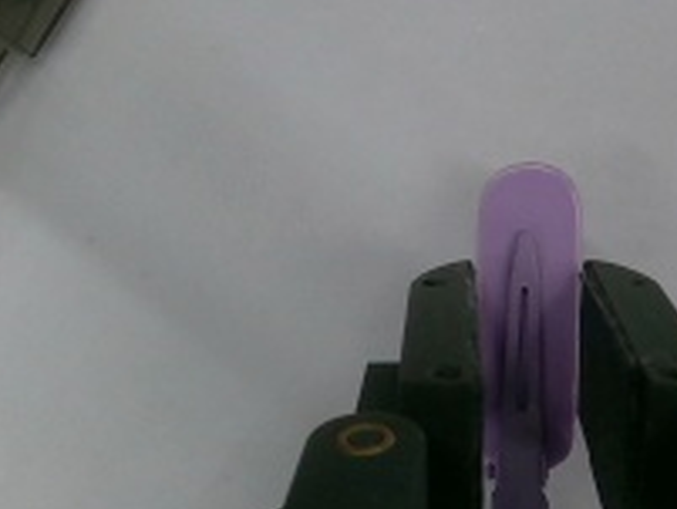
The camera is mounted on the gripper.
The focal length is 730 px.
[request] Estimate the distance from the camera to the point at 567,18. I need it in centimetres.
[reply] 12.0 cm.
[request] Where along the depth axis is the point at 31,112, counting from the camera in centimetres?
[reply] 14.4 cm.
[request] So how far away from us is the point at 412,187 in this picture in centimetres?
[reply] 12.7 cm.
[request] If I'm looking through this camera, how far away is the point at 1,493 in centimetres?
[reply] 14.5 cm.
